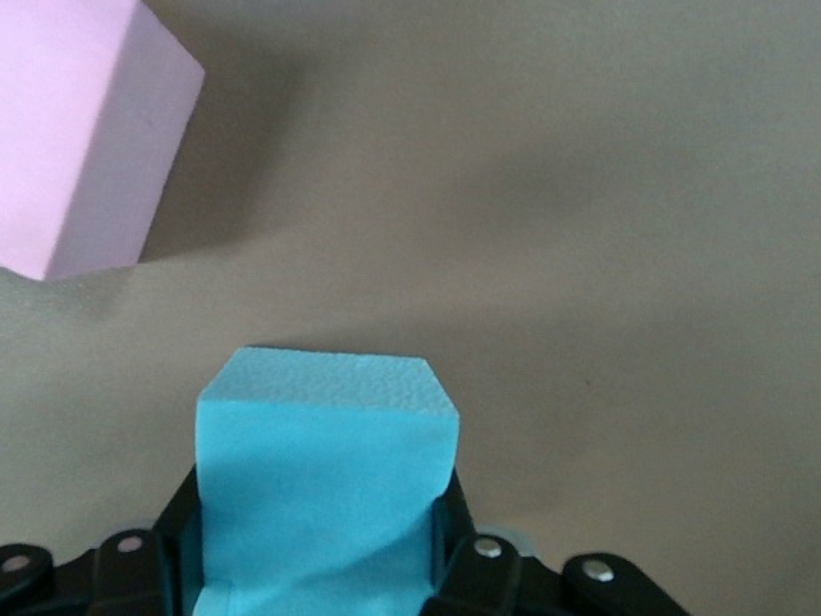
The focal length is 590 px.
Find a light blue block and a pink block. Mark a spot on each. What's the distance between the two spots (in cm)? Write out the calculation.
Light blue block: pixel (323, 449), depth ≈ 13.2 cm
Pink block: pixel (32, 96), depth ≈ 11.9 cm
Offset across the image ≈ 9.5 cm
Depth offset = 13.2 - 11.9 = 1.3 cm
Straight-line distance = √(offset across the image² + depth offset²) = √(9.5² + 1.3²) = 9.6 cm
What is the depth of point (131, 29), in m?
0.121
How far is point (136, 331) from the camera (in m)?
0.184
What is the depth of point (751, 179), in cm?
18.4
